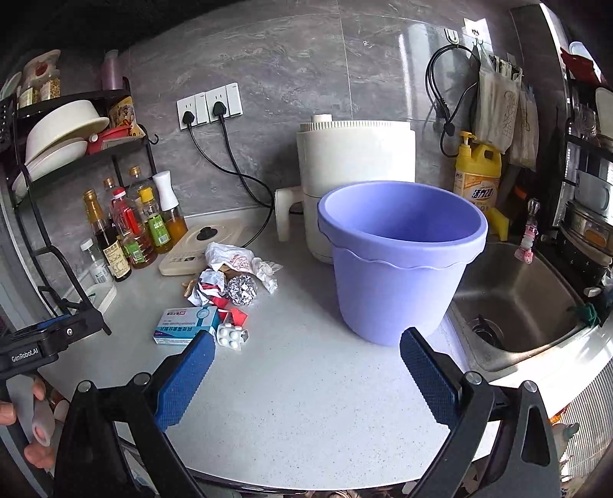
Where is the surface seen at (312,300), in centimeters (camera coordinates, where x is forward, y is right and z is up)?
(36.9, 0.9, -6.1)

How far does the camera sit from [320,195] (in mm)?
358

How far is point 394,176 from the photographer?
12.90 inches

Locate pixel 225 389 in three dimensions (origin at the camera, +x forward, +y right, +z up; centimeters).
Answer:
(25.0, -10.0, -15.6)

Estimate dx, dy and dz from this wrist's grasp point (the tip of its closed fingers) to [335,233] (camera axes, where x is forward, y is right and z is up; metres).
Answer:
(0.080, 0.025, 0.062)

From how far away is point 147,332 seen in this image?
0.332 metres

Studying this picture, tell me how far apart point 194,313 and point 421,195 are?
386 mm

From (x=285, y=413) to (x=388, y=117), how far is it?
0.612m

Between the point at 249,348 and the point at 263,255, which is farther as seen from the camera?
the point at 263,255

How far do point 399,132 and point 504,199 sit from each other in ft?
1.576

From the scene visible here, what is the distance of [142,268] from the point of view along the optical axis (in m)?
0.515

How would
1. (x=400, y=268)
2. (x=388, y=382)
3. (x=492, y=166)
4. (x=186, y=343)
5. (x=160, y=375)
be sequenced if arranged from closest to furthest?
(x=160, y=375) → (x=400, y=268) → (x=388, y=382) → (x=186, y=343) → (x=492, y=166)

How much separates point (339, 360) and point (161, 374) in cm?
24.1

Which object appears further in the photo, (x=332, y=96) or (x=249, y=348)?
(x=332, y=96)

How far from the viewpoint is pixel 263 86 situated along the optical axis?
1.426ft

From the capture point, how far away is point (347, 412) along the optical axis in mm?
215

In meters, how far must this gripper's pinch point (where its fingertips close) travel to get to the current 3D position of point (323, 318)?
0.214

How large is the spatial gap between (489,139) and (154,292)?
86.2 centimetres

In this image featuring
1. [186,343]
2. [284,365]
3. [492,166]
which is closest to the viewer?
[284,365]

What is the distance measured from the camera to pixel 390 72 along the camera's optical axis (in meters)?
0.396

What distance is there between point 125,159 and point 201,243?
16.00 inches

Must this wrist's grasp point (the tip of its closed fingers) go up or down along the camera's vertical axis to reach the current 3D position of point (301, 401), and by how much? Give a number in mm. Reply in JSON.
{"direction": "down", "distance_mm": 120}

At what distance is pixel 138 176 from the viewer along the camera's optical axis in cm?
49.6

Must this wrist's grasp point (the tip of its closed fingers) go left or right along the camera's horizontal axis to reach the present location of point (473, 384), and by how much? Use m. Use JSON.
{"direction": "right", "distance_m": 0.057}

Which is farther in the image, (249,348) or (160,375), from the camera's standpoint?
(249,348)

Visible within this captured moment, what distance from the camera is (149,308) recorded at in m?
0.383

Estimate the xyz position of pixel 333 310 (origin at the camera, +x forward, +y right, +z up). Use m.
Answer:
(0.348, 0.040, -0.072)
